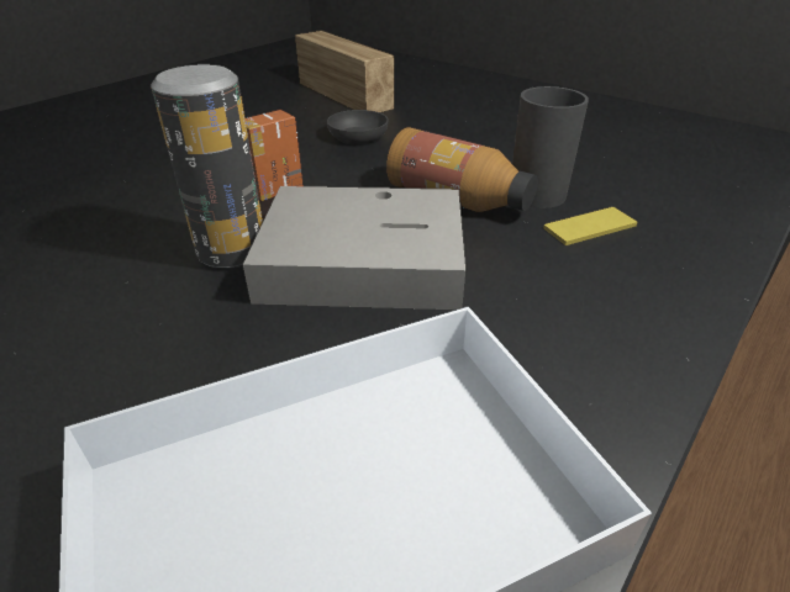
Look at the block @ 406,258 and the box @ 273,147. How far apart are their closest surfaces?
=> About 0.045 meters.
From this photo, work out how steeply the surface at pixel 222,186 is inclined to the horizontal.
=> About 90°.
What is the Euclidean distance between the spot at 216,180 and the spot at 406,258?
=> About 0.136 meters.
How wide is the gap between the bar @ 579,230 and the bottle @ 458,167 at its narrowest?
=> About 0.019 meters.
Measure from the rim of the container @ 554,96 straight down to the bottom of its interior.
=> About 0.081 meters.
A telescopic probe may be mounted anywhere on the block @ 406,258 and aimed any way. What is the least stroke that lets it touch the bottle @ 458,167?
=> About 0.011 meters.
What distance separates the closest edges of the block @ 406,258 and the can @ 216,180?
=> About 0.004 meters.
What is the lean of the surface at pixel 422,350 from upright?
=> About 0°.
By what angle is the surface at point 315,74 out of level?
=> About 90°.
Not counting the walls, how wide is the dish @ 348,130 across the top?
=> About 0.064 meters.
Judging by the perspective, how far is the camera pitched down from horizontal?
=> About 38°.
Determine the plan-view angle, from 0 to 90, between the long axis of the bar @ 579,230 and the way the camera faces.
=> About 66°.
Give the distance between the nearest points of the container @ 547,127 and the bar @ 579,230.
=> About 0.027 meters.
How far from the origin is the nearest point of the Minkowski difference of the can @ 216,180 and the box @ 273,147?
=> About 0.058 meters.
